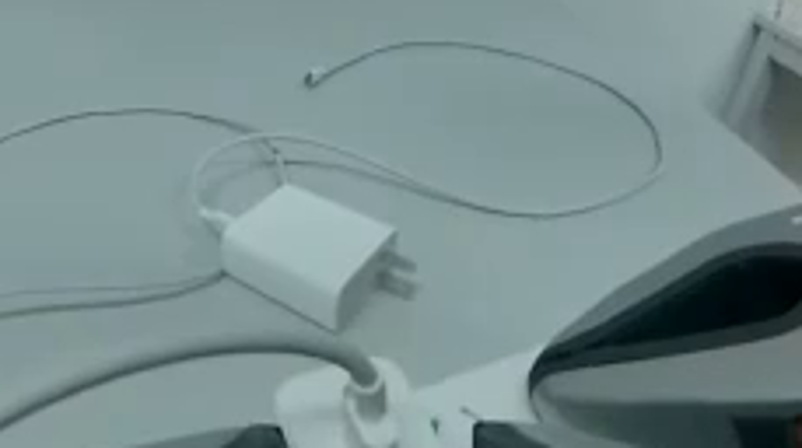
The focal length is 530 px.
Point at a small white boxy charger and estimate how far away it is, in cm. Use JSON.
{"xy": [299, 246], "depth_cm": 22.6}
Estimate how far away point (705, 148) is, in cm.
42.3
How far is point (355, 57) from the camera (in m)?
0.51
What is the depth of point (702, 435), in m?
0.11
